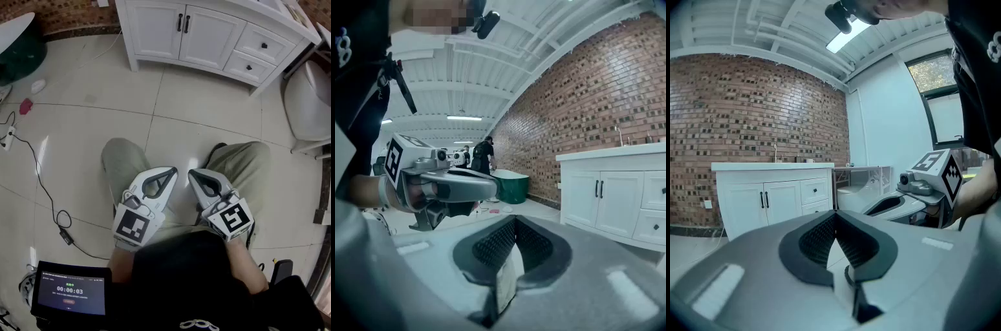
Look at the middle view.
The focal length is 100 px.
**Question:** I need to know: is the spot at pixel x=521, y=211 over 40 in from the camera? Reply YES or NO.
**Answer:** YES

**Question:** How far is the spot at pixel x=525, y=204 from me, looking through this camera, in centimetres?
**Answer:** 176.7 cm

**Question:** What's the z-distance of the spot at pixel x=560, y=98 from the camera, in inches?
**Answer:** 44.5 in

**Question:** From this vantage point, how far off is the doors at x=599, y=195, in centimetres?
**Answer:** 45.4 cm

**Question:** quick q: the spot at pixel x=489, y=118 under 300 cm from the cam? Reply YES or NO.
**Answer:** NO

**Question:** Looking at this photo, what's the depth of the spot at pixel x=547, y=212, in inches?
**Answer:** 50.6 in

